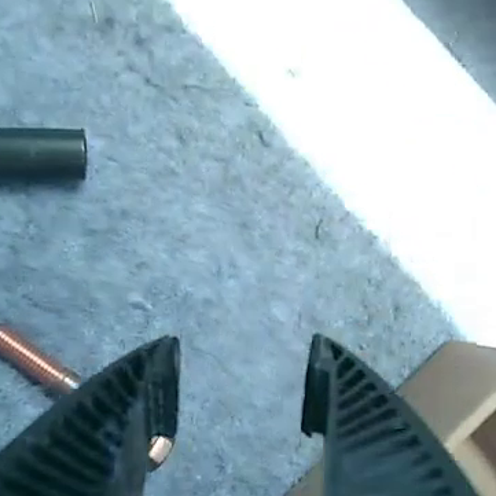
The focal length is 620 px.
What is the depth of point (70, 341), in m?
0.225
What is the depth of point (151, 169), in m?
0.235
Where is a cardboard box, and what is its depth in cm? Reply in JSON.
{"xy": [474, 392], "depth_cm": 21.1}
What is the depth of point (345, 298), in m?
0.248
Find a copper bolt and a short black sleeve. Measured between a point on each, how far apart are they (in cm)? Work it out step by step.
Copper bolt: at (36, 362), depth ~ 21.6 cm
Short black sleeve: at (32, 154), depth ~ 21.2 cm
Difference across the image ~ 7.2 cm
Depth difference = 21.6 - 21.2 = 0.4 cm
Total distance = sqrt(difference across the image**2 + depth difference**2) = sqrt(7.2**2 + 0.4**2) = 7.2 cm
